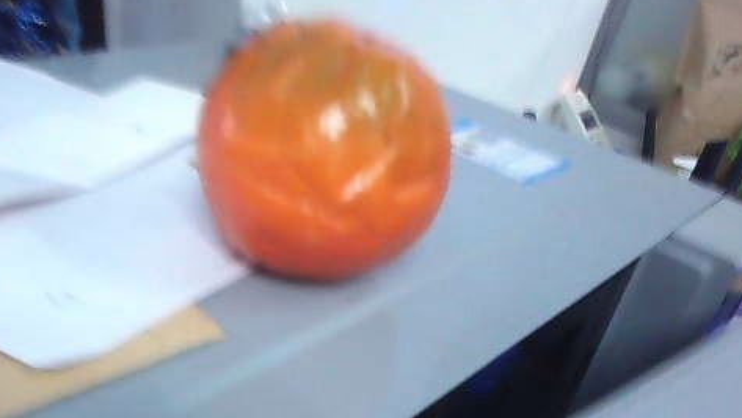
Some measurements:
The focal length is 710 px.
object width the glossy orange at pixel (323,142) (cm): 7.0
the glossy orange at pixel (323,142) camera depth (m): 0.180
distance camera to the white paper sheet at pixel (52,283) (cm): 19.7
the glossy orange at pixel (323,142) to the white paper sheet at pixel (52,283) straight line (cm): 8.4
